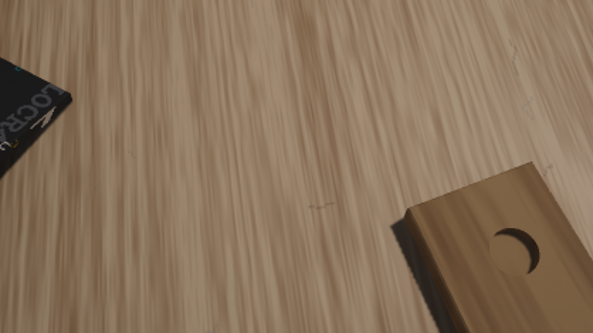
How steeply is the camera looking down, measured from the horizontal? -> 67°
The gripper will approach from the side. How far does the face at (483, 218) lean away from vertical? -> 90°
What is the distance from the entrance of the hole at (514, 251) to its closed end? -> 0.003 meters
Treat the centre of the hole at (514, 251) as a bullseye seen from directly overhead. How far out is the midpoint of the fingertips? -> 0.066 meters
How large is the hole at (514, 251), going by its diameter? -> 0.013 meters
